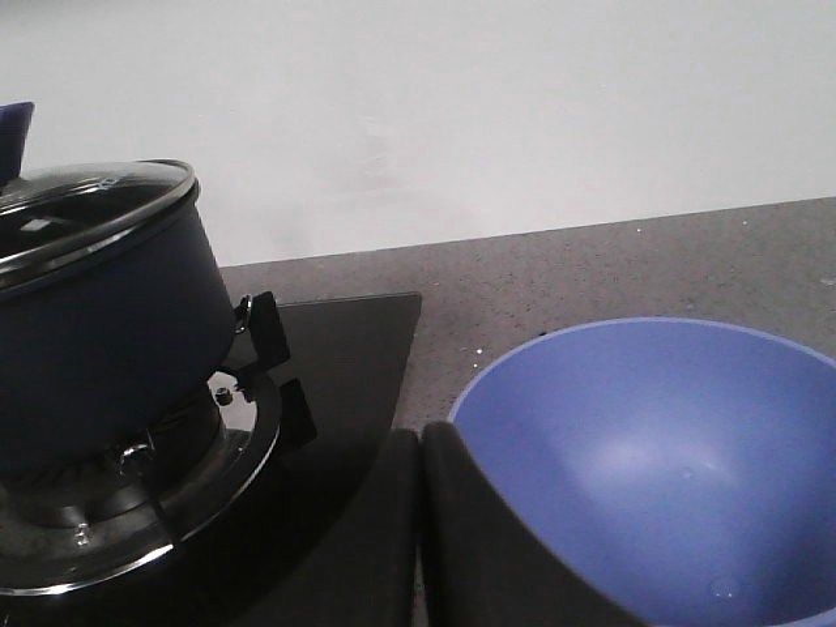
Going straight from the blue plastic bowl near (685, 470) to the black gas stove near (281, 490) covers 7.5 inches.
